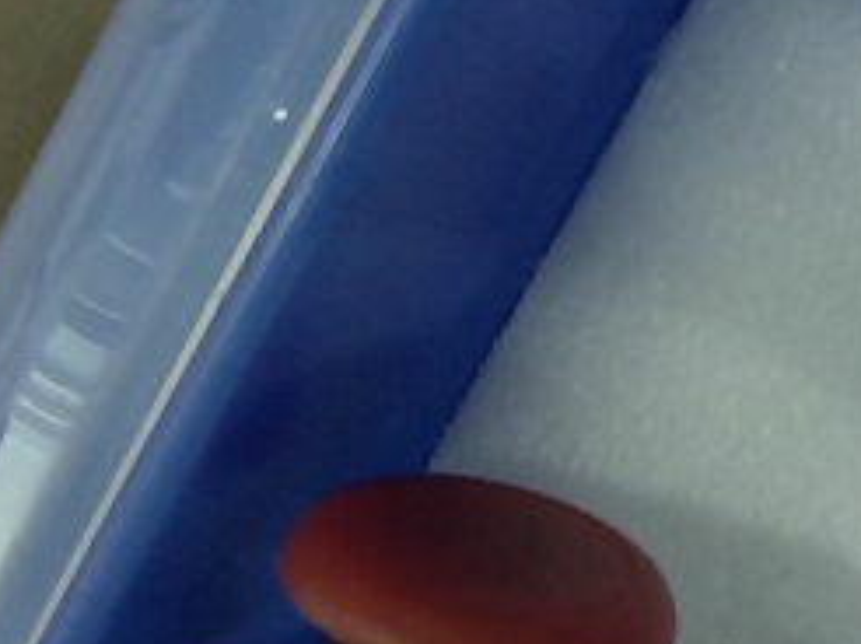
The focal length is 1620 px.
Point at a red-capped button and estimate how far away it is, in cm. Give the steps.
Position in the image: (477, 600)
Edges: (286, 583), (673, 619)
Apparent span = sqrt((673 - 286)**2 + (619 - 583)**2) = 389 px
Real span ~ 3.6 cm
Depth = focal length * real span / apparent span = 1620 * 3.6 / 389 = 15.0 cm
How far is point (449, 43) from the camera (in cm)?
15.0
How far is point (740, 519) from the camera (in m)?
0.184
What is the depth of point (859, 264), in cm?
18.2
